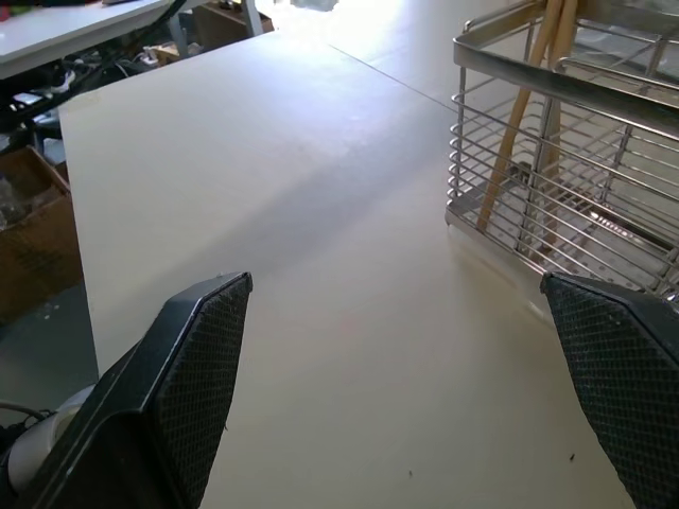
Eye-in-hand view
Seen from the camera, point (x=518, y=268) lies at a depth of 265 mm.
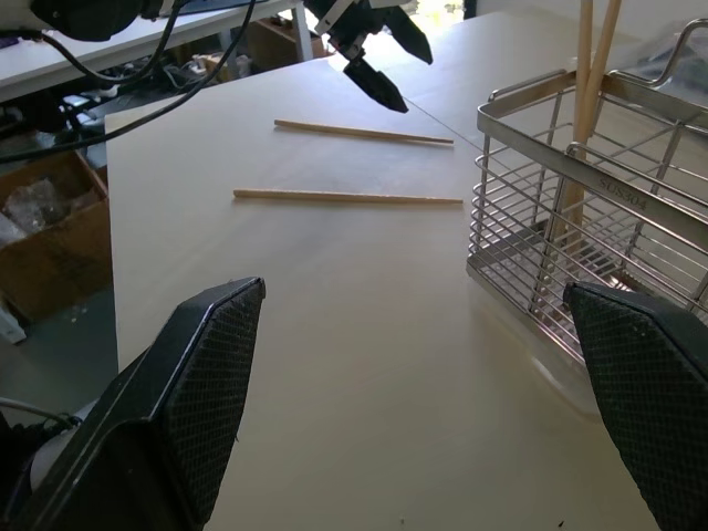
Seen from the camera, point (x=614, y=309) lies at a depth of 82 mm.
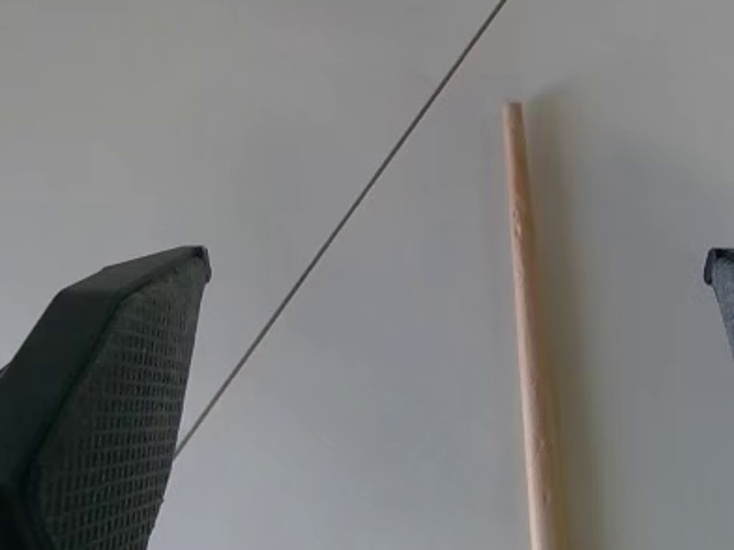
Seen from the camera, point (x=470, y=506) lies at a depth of 156 mm.
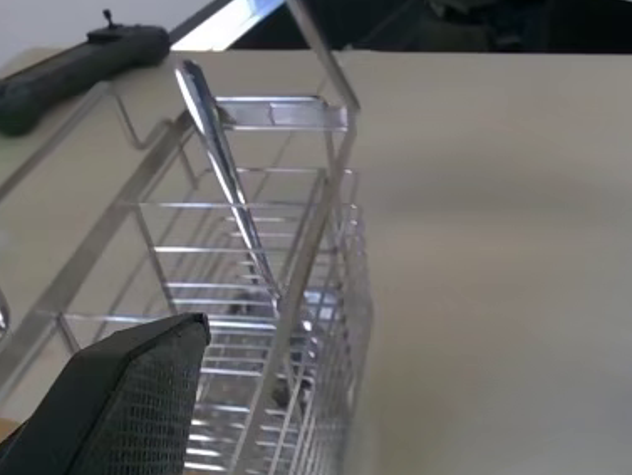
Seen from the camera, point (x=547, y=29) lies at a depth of 857 mm.
